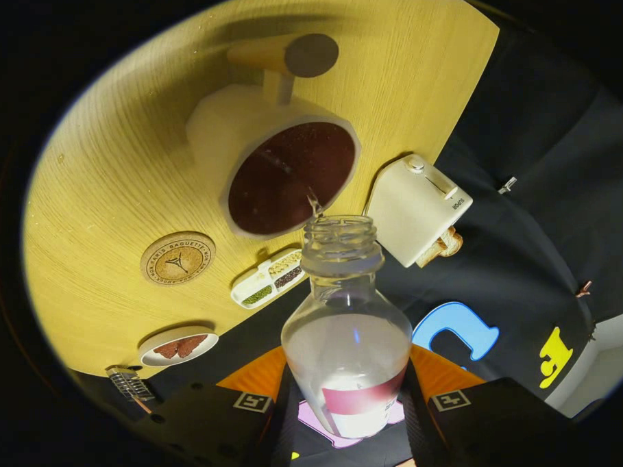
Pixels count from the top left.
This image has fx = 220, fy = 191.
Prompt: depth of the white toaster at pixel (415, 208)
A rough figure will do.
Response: 332 mm.

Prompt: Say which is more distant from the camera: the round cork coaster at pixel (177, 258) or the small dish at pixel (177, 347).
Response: The small dish.

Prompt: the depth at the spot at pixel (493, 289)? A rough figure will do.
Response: 569 mm.

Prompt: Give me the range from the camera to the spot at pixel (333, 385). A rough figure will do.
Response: 74 mm.

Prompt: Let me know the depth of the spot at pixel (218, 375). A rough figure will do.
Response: 525 mm.

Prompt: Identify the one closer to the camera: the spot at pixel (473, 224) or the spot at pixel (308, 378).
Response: The spot at pixel (308, 378).

